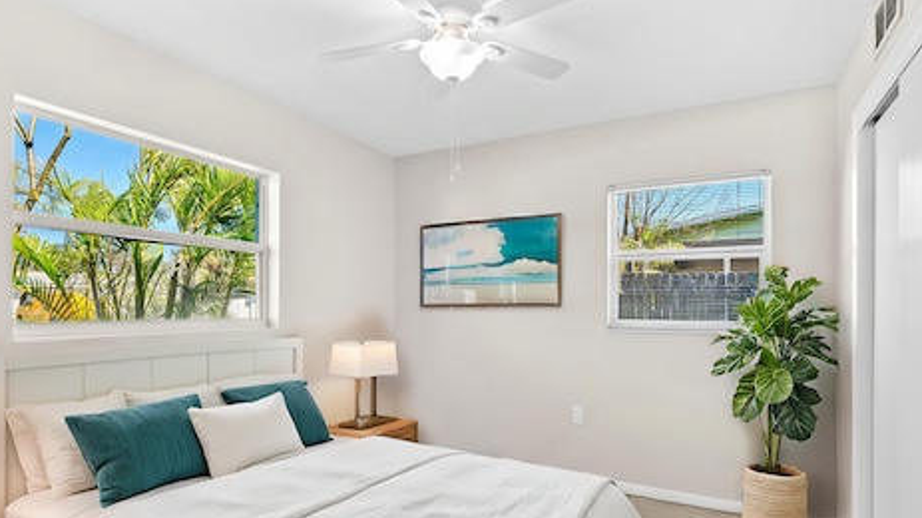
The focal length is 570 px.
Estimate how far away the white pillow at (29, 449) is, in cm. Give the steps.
Opposite edges: (15, 407), (38, 491)
Real size ≈ 36.2 cm
Size in the image = √((38 − 15)² + (491 − 407)²) = 87 px
Distance = focal length × real size / size in the image = 570 × 36.2 / 87 = 237.2 cm
